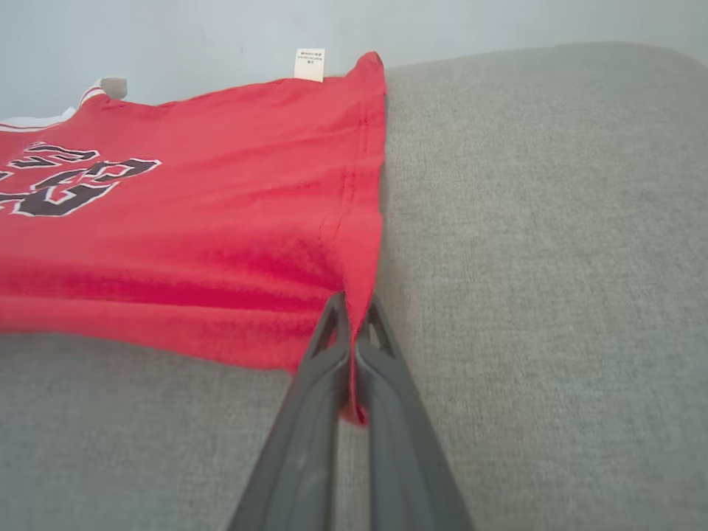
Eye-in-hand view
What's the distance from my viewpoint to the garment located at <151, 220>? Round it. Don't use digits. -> Twenty-one centimetres.
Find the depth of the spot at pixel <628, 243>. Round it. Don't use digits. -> Sixteen centimetres.
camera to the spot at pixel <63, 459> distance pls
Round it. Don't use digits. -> Fourteen centimetres.
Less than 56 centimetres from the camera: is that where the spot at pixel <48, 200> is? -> Yes.
